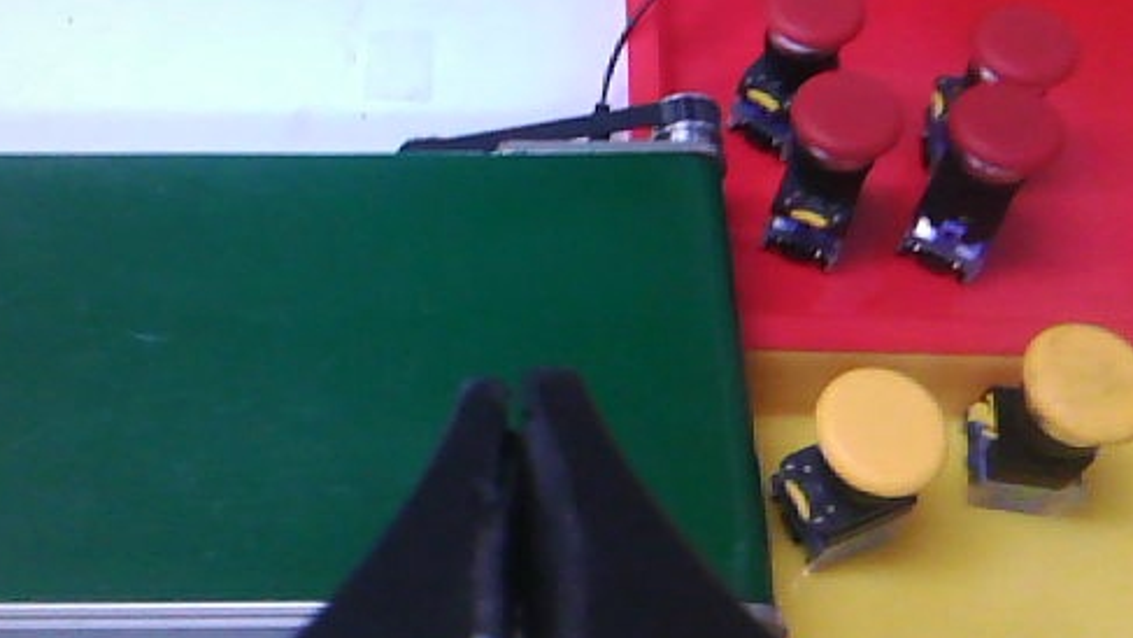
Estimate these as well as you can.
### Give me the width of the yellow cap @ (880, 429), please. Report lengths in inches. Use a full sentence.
The width across the yellow cap @ (880, 429) works out to 1.4 in.

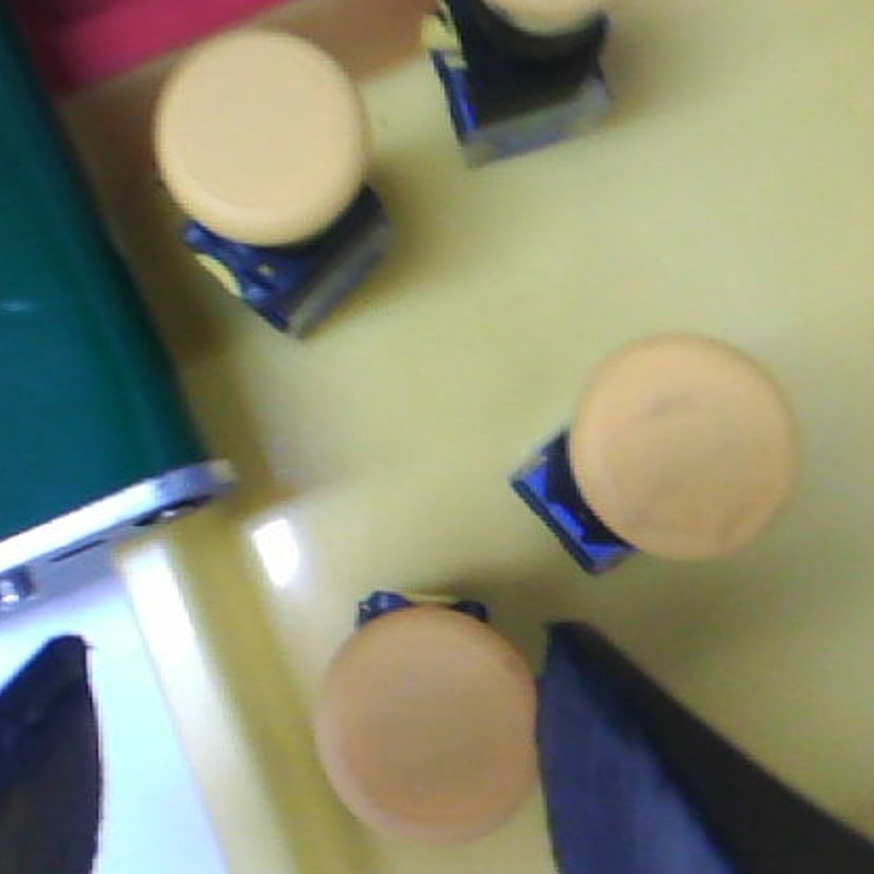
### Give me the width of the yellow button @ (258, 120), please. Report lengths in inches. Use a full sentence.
The width across the yellow button @ (258, 120) works out to 1.5 in.

